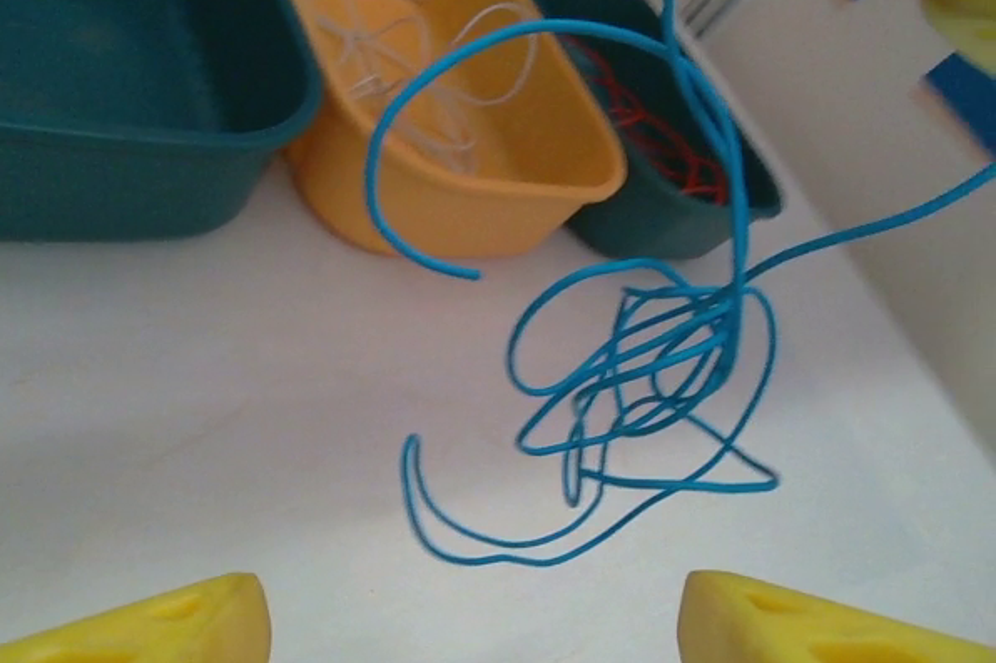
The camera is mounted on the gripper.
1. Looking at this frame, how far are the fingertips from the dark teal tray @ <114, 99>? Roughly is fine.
26 centimetres
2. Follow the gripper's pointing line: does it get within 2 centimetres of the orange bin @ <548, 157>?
no
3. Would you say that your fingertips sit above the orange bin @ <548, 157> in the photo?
no
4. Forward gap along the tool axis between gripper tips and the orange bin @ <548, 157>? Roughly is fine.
31 centimetres
